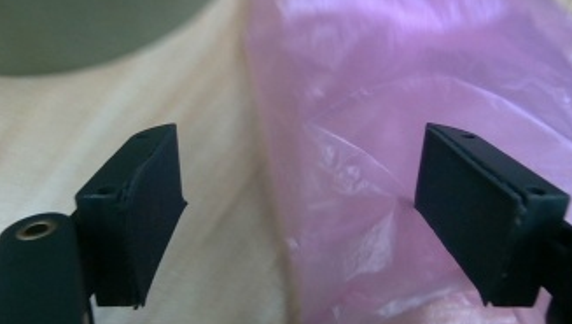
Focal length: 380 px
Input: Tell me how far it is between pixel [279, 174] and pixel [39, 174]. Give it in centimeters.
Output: 8.1 cm
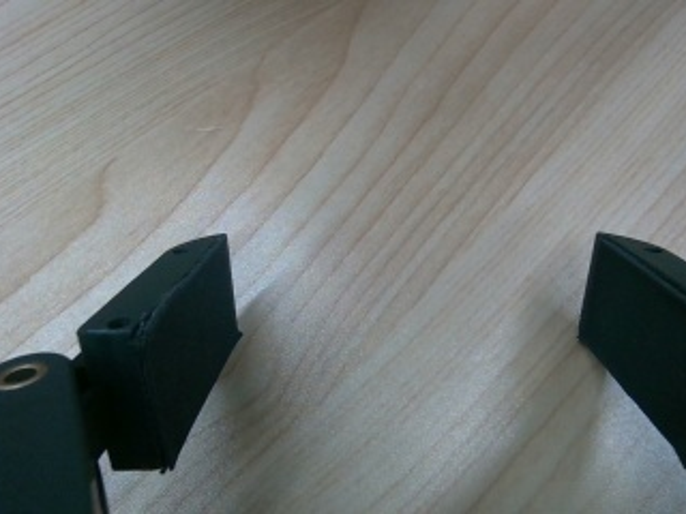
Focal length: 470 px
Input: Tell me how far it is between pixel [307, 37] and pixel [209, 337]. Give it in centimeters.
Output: 10.7 cm
